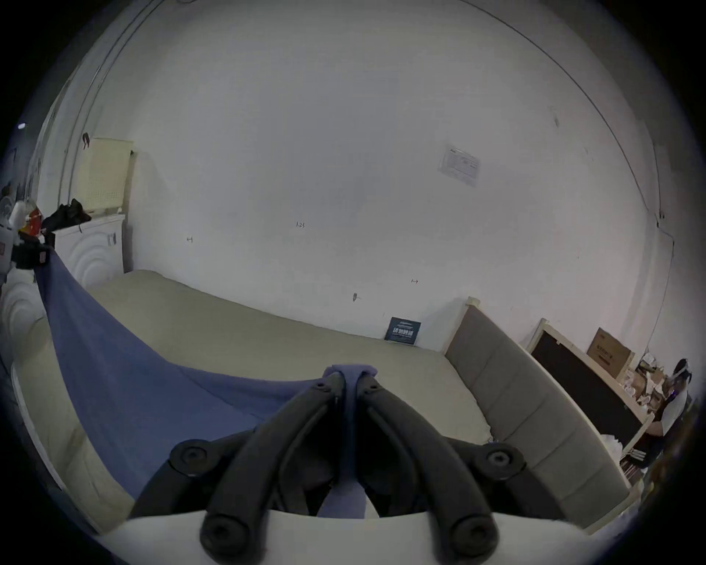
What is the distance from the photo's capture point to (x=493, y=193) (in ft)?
2.883

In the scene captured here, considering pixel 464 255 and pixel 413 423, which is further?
pixel 464 255

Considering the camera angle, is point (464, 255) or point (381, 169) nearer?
point (381, 169)

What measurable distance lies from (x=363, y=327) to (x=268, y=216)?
73.3 centimetres

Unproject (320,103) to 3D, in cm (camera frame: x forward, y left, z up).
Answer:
(73.5, 15.4, 84.2)

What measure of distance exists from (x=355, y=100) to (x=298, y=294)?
995 mm

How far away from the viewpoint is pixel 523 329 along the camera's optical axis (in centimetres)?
114.9

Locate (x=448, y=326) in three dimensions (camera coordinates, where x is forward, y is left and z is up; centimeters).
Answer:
(110.2, -54.3, -24.8)

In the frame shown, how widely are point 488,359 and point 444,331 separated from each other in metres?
0.409

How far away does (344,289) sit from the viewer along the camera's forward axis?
3.336ft

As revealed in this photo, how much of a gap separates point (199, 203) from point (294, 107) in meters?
0.685

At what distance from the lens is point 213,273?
968 millimetres

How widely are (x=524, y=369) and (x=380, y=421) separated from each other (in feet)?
2.539

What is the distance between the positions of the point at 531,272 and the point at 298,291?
141.8 cm

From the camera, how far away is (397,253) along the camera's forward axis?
0.972 metres

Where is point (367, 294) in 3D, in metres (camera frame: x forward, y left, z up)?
(1.030, -0.070, -0.058)

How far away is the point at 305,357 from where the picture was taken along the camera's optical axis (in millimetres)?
770

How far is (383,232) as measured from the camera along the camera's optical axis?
0.940 metres

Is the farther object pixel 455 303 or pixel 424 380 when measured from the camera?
pixel 455 303

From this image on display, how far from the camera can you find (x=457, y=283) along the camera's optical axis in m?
1.024

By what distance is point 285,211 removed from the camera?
896 mm
